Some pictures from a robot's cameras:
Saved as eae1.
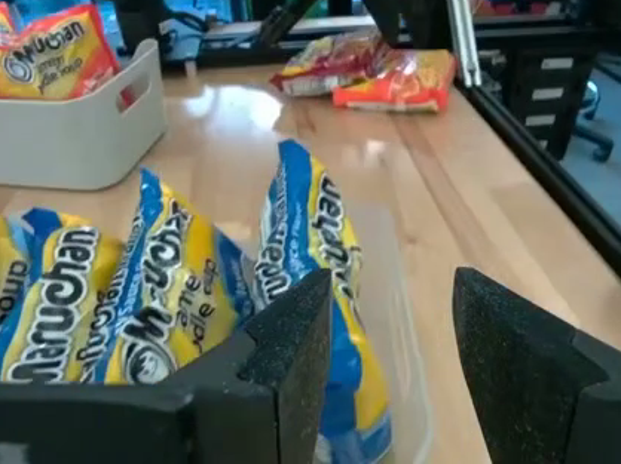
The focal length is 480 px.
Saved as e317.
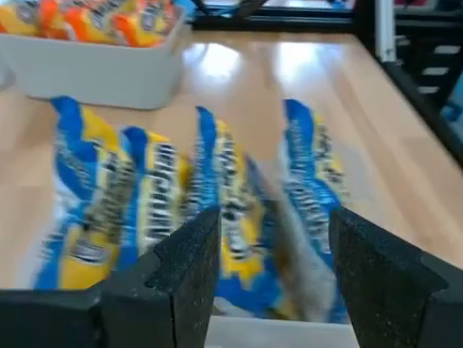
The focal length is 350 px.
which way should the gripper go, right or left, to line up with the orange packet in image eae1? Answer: right
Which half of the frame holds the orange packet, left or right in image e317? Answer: left
